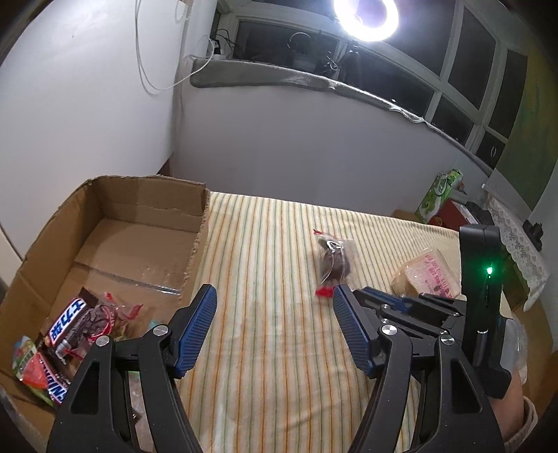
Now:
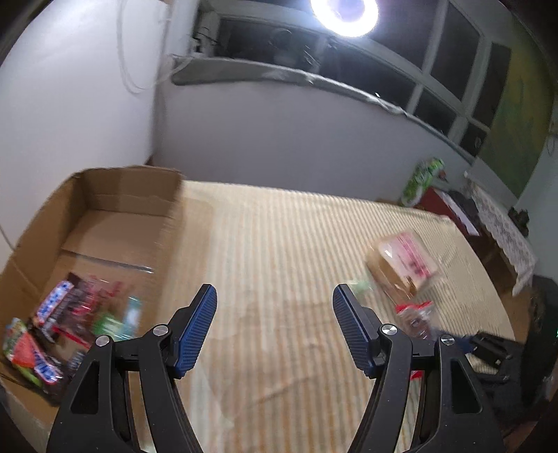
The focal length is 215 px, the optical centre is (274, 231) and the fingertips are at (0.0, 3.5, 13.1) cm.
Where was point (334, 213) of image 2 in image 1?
[361, 231]
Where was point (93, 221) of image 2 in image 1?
[108, 232]
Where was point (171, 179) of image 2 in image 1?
[193, 192]
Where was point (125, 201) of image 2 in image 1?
[143, 213]
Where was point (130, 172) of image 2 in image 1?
[148, 182]
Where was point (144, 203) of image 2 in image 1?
[163, 215]
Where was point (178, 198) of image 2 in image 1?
[200, 212]
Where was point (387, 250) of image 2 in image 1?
[413, 273]
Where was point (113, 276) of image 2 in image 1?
[131, 296]
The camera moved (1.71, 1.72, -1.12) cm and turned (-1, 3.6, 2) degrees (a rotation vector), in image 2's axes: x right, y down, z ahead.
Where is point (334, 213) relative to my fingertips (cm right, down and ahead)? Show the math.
Match in image 1: (361, 231)
Lens distortion: too large to triangulate
Depth ≈ 31.5 cm
Right of the camera ≈ 9.0 cm
Down from the camera ≈ -2.8 cm
Offset = (right, down, depth) - fingertips = (9.0, -2.8, 31.5) - (0.0, 3.5, 13.1) = (9.0, -6.3, 18.4) cm
Between the fingers? no
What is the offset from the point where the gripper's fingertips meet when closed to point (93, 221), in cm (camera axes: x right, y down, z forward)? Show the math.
Match in image 1: (108, 232)
Lens distortion: too large to triangulate
Depth ≈ 19.6 cm
Right of the camera ≈ -22.4 cm
Down from the camera ≈ -1.3 cm
Offset = (right, down, depth) - fingertips = (-22.4, -1.3, 19.6) - (0.0, 3.5, 13.1) = (-22.4, -4.8, 6.5) cm
Between the fingers? no
